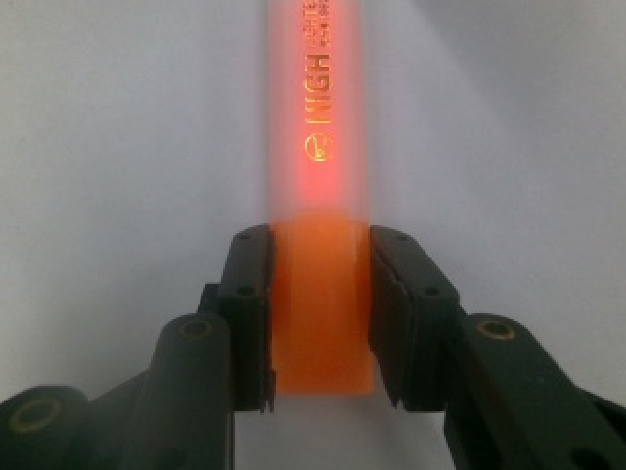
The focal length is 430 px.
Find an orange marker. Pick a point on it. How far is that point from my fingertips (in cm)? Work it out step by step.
Where the fingertips would meet: at (314, 259), depth ≈ 11.2 cm
Orange marker: at (317, 126), depth ≈ 8.9 cm
Ahead = object depth - fingertip depth = 8.9 - 11.2 = -2.3 cm
Right of the fingertips ≈ -0.1 cm
Down from the fingertips ≈ -2.9 cm
Total distance = √(ahead² + right² + down²) = √((-2.3)² + (-0.1)² + (-2.9)²) = 3.7 cm
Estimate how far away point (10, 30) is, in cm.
13.1
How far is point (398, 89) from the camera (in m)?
0.123
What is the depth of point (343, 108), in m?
0.090
